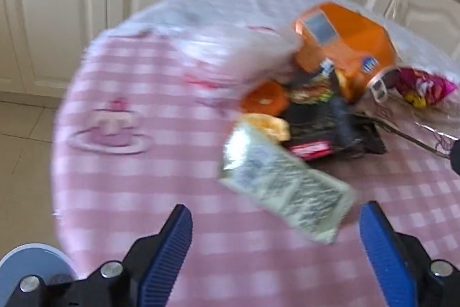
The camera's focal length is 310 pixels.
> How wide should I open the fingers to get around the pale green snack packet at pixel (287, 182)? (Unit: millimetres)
Best guess: 35 mm.
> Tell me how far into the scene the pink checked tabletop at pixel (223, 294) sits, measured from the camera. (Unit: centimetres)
I'd estimate 13 cm.
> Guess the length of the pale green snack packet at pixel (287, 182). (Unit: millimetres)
Estimated 87 mm.
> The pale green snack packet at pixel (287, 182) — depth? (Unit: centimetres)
It's about 17 cm away.
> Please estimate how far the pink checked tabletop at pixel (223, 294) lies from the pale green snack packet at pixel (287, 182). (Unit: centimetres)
Around 7 cm, point to point.
